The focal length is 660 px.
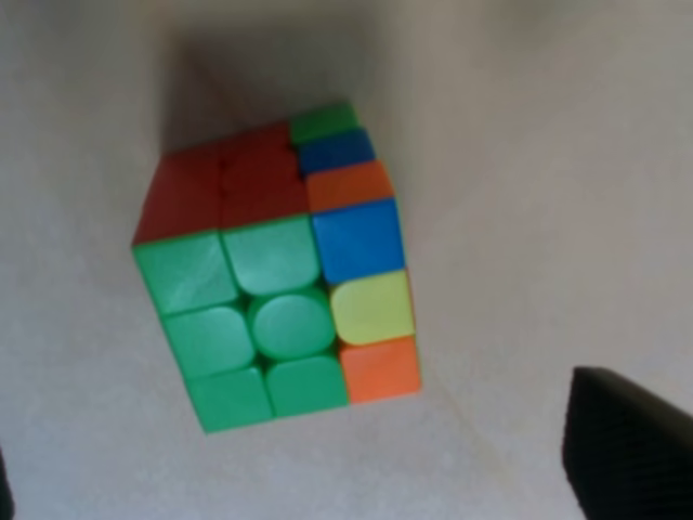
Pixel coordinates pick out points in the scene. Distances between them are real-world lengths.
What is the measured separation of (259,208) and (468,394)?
0.13 m

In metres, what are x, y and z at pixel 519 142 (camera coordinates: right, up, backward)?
(0.048, 0.038, -0.193)

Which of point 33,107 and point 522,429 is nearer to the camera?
point 33,107

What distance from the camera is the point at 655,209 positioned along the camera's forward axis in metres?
0.21

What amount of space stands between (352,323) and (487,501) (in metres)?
0.16

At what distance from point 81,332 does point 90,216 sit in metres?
0.04

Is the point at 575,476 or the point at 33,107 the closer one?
the point at 575,476

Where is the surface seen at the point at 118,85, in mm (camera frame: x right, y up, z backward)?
(-60, 49, -173)

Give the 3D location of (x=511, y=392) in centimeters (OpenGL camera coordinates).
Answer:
(5.8, -4.4, -24.5)

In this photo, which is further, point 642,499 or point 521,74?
point 521,74

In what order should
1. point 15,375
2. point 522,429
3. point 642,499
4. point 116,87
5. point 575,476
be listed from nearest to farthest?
point 642,499
point 575,476
point 116,87
point 15,375
point 522,429

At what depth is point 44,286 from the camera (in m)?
0.20

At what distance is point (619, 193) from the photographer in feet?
0.68

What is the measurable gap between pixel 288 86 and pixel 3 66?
0.07 m

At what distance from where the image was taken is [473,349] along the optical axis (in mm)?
232

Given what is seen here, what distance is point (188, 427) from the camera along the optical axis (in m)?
0.24

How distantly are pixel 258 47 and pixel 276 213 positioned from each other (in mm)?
57

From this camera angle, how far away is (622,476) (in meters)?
0.11

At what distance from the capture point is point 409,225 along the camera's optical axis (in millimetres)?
204

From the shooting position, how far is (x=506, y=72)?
7.17 inches

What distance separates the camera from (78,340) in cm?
21.2

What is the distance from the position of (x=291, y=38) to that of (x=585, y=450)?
0.12 meters

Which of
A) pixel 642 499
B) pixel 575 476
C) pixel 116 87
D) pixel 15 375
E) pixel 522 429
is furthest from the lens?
pixel 522 429
